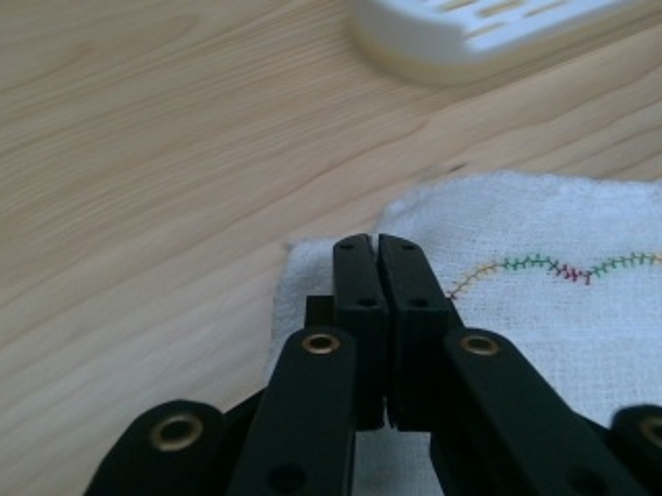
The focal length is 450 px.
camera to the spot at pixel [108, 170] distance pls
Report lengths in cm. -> Roughly 14cm.
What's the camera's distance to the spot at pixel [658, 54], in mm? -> Its depth is about 176mm.
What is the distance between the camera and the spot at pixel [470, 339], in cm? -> I'd estimate 7cm.
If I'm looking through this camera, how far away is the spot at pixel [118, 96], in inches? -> The depth is 6in.
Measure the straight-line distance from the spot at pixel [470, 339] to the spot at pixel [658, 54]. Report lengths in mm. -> 176mm
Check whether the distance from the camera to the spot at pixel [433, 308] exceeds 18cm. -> no
